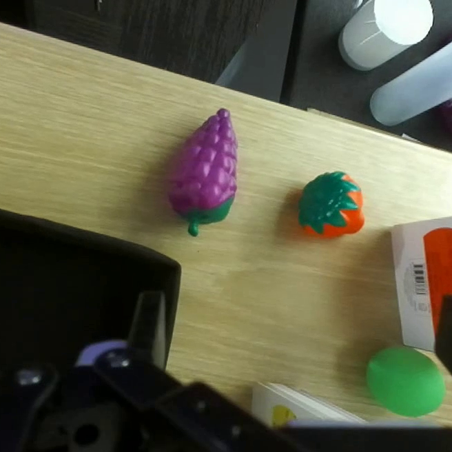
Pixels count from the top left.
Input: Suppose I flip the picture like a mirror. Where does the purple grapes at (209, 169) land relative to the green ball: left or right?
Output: right
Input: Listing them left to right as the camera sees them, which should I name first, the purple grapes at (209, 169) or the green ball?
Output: the purple grapes
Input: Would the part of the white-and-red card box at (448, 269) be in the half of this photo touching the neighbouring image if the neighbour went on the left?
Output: no
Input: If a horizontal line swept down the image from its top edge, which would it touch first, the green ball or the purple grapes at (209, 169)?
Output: the purple grapes
